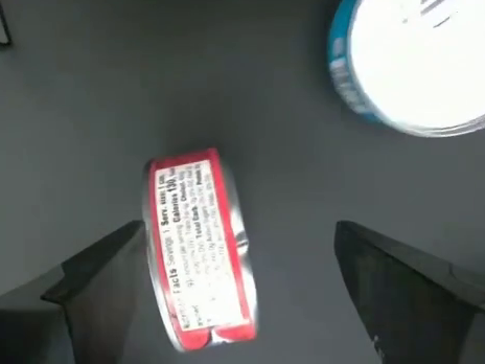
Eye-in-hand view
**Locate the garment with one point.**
Not in the image.

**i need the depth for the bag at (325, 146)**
Not in view.

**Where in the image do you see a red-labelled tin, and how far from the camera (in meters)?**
(197, 254), 0.11 m

